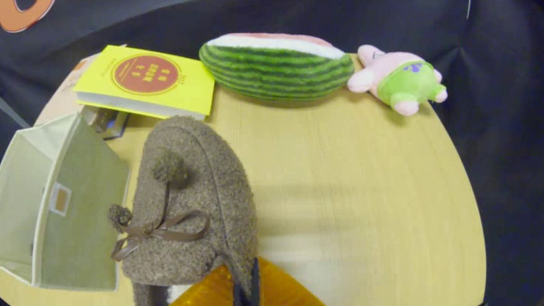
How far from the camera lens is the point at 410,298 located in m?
0.257

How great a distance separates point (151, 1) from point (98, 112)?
39.4cm

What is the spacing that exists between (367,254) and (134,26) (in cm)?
81.3

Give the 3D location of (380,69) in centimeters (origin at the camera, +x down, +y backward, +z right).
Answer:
(-19.9, -43.7, 22.7)

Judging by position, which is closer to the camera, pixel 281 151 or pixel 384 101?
pixel 281 151

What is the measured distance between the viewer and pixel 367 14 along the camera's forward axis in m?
0.585

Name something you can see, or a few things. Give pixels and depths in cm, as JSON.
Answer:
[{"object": "fuzzy brown shoe", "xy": [192, 206], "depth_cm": 13.1}, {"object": "thin brown ribbon bow", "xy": [156, 232], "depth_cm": 12.1}, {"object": "desk", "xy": [354, 191], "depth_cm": 36.7}, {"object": "watermelon-slice plush", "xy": [273, 68], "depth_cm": 38.9}, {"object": "yellow book", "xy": [145, 79], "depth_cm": 40.3}, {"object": "storage box", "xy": [53, 213], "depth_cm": 18.8}]

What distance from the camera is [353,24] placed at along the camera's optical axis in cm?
62.2

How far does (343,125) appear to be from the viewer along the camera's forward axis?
1.478 feet

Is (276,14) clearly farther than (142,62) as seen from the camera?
Yes

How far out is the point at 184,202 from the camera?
5.18 inches

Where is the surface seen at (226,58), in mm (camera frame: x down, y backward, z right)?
(-198, -402, -78)

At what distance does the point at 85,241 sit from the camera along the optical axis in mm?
235

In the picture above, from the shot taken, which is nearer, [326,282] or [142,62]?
[326,282]

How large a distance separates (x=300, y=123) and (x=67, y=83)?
0.575 m

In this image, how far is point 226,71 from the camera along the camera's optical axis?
42.7 cm

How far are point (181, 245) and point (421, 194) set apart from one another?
15.76 inches

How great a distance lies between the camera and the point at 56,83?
1.849 feet
